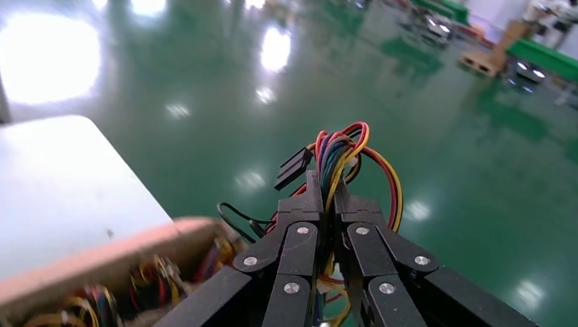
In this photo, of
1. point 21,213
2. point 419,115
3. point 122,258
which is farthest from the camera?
point 419,115

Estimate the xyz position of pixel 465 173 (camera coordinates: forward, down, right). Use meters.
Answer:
(3.006, 0.082, 1.493)

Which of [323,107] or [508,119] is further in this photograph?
[508,119]

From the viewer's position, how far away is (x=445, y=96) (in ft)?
14.274

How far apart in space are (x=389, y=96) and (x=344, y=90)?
55.3 centimetres

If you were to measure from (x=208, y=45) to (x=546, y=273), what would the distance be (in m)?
3.443

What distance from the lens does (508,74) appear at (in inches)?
224.28

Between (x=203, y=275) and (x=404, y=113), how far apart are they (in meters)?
3.441

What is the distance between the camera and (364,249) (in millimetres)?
105

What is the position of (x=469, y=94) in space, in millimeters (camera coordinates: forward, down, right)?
(4662, -891, 2340)

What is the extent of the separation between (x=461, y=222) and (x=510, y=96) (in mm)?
3534

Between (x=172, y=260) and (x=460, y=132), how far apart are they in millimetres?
3682

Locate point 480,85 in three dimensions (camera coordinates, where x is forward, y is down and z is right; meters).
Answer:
(5.100, -1.107, 2.728)

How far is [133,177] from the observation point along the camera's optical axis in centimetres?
99.5

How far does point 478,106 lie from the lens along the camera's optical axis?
4.375 meters

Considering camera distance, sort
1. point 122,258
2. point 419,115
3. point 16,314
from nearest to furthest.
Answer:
point 16,314, point 122,258, point 419,115

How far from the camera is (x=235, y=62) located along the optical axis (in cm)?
357.4

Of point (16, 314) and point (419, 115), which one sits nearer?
point (16, 314)

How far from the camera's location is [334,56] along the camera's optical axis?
4.424 metres

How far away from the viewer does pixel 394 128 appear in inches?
131.01

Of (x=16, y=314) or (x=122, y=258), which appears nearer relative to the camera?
(x=16, y=314)

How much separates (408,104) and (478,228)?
5.804 ft

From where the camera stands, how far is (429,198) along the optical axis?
258.1 cm
